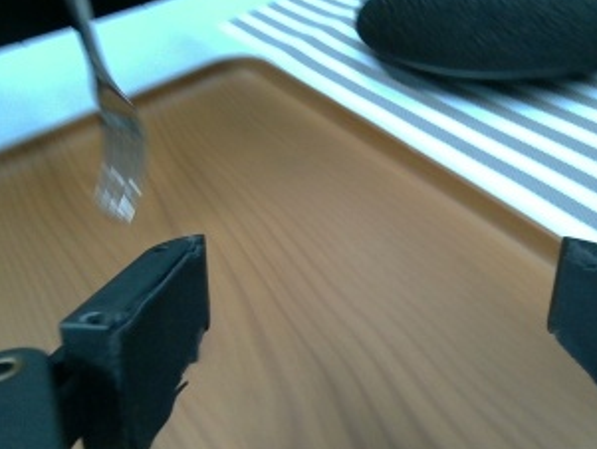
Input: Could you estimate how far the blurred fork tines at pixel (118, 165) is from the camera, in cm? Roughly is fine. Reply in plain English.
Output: From the viewpoint of this photo, the blurred fork tines at pixel (118, 165) is 28 cm away.
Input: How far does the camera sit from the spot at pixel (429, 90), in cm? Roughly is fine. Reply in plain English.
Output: Seen from the camera, the spot at pixel (429, 90) lies at a depth of 29 cm.
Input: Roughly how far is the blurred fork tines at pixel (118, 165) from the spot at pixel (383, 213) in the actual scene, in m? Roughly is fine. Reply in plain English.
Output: The distance from the blurred fork tines at pixel (118, 165) to the spot at pixel (383, 213) is 0.17 m.
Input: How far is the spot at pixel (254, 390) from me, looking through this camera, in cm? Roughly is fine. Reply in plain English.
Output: The depth of the spot at pixel (254, 390) is 17 cm.
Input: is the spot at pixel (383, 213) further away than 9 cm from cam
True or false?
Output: True.
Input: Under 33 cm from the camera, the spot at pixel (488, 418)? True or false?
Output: True.
